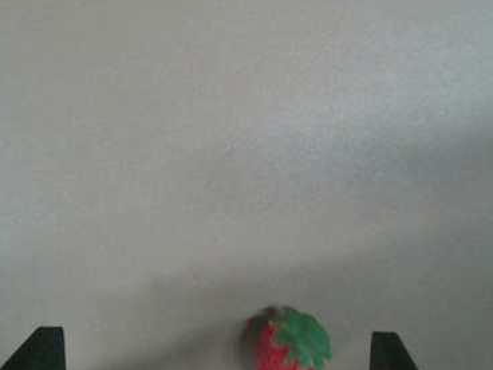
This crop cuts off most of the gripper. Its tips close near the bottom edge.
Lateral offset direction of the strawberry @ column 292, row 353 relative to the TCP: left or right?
I'd say right.

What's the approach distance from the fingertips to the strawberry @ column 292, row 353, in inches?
Around 1.6 in to go.

